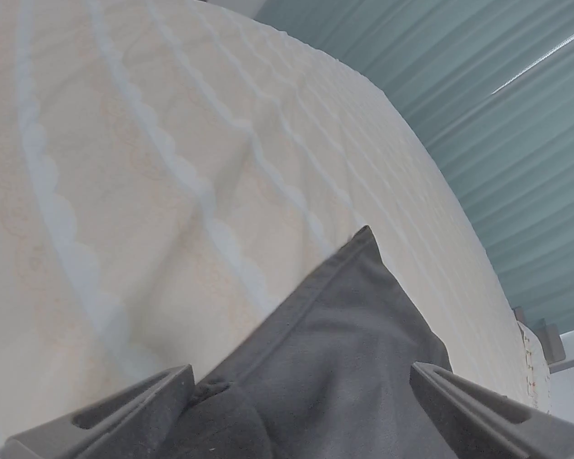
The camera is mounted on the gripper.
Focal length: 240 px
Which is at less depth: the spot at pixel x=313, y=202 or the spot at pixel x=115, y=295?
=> The spot at pixel x=115, y=295
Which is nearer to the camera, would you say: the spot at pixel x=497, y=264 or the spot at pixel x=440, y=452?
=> The spot at pixel x=440, y=452
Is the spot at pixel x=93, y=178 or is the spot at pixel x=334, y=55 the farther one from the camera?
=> The spot at pixel x=334, y=55
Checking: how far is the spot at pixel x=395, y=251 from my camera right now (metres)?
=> 0.272 metres
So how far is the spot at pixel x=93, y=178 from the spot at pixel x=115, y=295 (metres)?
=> 0.067 metres
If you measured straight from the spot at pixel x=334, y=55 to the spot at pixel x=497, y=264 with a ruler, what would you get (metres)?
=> 1.746 metres
